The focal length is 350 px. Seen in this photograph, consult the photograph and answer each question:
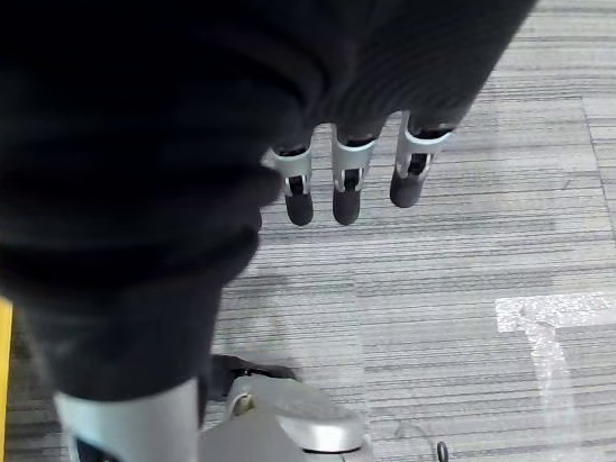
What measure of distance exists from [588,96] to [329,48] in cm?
86.1

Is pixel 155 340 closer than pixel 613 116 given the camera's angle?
Yes

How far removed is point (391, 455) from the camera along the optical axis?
1.774 feet

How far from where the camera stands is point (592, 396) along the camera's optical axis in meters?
0.584

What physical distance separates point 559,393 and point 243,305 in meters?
0.524

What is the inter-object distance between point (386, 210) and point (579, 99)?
425 millimetres

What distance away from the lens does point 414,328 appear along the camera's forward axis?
0.593 meters

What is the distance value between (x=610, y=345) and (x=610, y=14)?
647 mm

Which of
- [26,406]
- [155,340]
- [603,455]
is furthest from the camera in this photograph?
[603,455]

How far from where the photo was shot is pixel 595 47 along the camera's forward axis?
0.754m

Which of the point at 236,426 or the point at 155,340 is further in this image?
the point at 236,426

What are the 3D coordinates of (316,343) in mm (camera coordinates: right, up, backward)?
(14, -186, -577)

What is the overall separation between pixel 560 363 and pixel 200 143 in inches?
28.40

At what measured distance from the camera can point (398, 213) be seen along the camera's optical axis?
642mm

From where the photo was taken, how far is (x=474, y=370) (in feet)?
1.912

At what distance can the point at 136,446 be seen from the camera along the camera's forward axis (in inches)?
3.40

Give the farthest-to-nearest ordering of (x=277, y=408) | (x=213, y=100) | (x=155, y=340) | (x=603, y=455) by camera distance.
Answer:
(x=603, y=455) → (x=277, y=408) → (x=155, y=340) → (x=213, y=100)

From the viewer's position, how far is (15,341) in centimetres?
47.0

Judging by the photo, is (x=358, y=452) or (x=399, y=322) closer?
(x=358, y=452)

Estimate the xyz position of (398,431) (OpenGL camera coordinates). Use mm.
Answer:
(142, -315, -551)

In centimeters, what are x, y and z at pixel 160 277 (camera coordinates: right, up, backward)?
(-2.5, -0.8, -5.8)

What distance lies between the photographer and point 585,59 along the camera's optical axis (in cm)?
74.6

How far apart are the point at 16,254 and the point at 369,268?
1.884 ft
